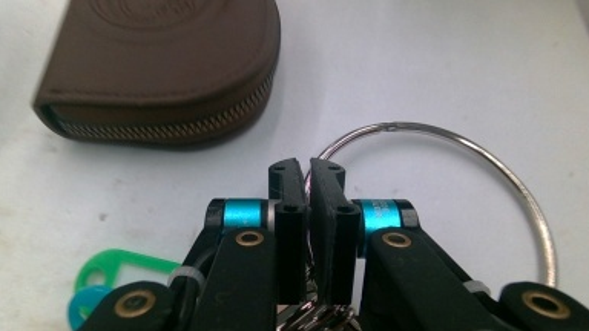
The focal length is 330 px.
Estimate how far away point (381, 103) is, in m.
0.14
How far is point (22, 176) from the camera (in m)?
0.12
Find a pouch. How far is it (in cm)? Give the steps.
Location: (158, 78)
Opposite edges: (45, 72), (273, 72)
Size in the image = 273 − 45 = 228 px
Real size ≈ 7.9 cm
Depth = focal length × real size / size in the image = 330 × 7.9 / 228 = 11.4 cm
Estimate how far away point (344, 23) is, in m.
0.17
